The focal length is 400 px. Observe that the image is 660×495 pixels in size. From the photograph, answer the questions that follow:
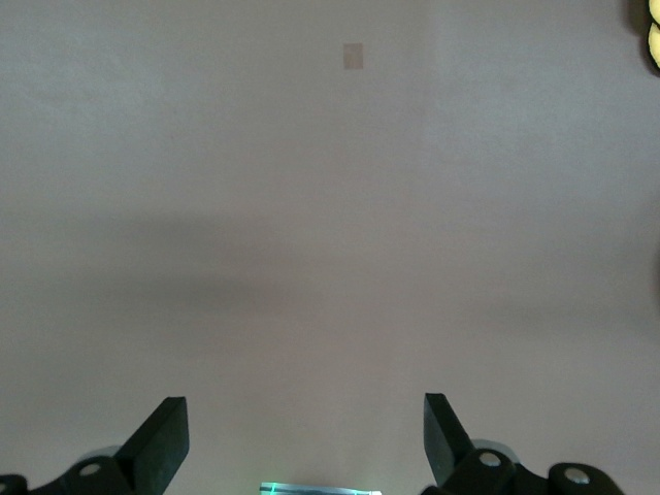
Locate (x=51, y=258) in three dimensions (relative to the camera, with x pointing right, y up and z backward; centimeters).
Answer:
(-39.5, -0.9, -55.5)

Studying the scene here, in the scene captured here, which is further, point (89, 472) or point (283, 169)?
point (283, 169)

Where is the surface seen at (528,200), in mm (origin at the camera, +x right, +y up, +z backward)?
(257, 68, -522)

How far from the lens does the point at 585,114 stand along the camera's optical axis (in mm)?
496

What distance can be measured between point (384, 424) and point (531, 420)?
0.222 metres

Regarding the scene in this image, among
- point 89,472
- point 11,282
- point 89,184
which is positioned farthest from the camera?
point 11,282

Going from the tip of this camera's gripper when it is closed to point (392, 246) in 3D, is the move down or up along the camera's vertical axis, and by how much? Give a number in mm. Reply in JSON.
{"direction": "up", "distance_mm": 69}

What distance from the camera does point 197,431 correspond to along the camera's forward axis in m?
0.616

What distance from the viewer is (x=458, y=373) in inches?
22.93

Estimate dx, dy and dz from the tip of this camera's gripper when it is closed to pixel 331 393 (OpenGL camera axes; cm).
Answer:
(0.8, -14.9, -43.1)

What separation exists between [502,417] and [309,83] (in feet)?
1.802

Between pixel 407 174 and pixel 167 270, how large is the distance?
0.353 m

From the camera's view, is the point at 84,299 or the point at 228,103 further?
the point at 84,299

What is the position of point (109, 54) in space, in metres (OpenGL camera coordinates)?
(-0.278, 0.246, -0.492)

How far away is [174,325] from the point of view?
57.5 centimetres

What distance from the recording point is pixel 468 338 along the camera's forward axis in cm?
56.9

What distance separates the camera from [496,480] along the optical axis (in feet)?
0.313

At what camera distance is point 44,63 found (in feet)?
1.626

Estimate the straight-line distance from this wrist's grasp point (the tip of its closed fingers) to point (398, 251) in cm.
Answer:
39.5

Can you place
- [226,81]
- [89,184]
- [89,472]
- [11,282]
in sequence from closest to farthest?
[89,472], [226,81], [89,184], [11,282]

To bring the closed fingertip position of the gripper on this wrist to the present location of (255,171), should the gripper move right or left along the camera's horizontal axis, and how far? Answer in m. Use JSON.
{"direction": "left", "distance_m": 0.091}

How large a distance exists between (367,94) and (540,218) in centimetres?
27.9

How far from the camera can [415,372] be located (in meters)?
0.583

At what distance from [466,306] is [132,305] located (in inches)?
18.67

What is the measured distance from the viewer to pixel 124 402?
23.89 inches

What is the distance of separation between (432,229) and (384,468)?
0.385 metres

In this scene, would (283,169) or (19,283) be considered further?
(19,283)
